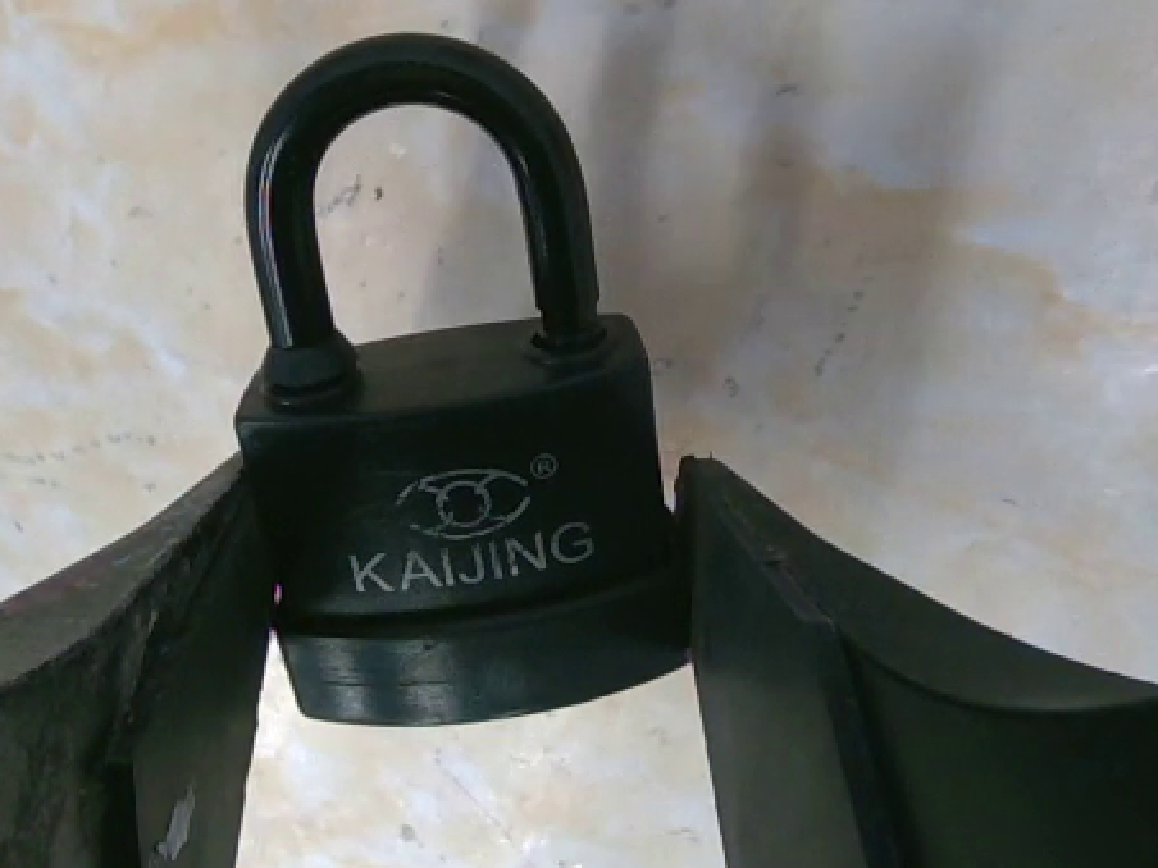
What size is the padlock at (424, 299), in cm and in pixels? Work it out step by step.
Actual size ≈ 8.8 cm
Edge pixels: (378, 39), (499, 715)
Size in pixels = √((499 − 378)² + (715 − 39)²) = 687 px
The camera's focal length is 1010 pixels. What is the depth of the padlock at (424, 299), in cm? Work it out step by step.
Distance from the camera = focal length × actual size ÷ size in pixels = 1010 × 8.8 ÷ 687 = 12.9 cm
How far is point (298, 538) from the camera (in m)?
0.128
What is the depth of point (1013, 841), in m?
0.055
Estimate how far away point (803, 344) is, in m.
0.155
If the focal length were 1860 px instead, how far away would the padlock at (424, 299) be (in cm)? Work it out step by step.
Distance from the camera = focal length × actual size ÷ size in pixels = 1860 × 8.8 ÷ 687 = 23.8 cm
